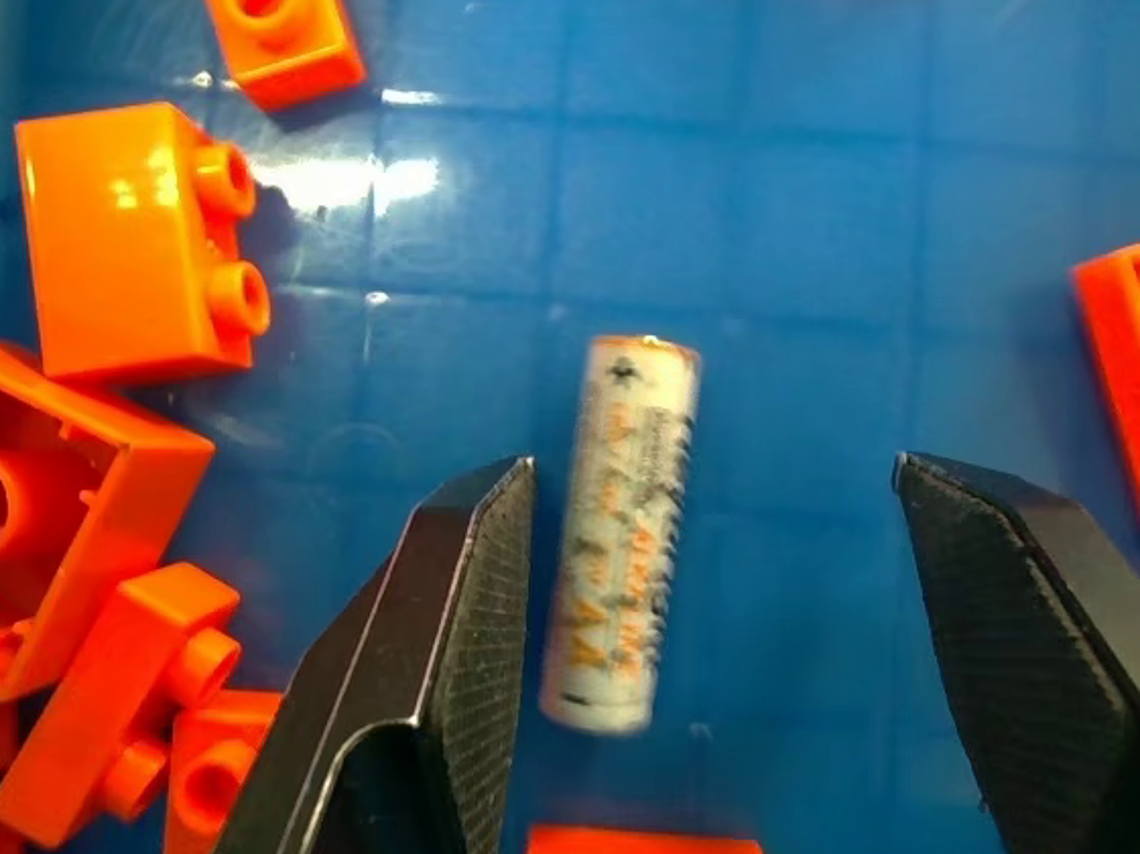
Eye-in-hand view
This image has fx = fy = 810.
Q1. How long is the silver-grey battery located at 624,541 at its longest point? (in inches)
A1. The maximum extent of the silver-grey battery located at 624,541 is roughly 2 in.

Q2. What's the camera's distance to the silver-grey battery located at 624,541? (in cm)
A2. Measured from the camera, the silver-grey battery located at 624,541 is 10 cm away.

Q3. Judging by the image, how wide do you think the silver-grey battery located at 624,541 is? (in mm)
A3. The silver-grey battery located at 624,541 measures 14 mm across.

